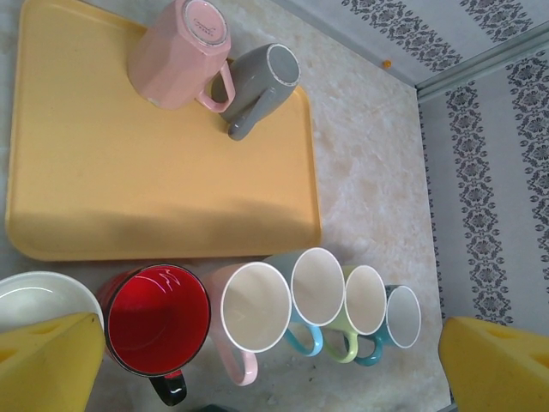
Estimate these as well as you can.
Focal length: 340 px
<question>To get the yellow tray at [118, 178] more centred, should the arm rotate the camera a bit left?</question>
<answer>yes</answer>
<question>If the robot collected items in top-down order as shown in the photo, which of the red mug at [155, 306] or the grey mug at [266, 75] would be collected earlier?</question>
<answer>the grey mug</answer>
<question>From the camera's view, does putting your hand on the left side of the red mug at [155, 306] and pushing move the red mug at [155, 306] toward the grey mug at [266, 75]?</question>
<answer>yes</answer>
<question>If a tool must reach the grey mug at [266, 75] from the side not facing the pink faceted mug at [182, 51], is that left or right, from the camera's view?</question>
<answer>right</answer>
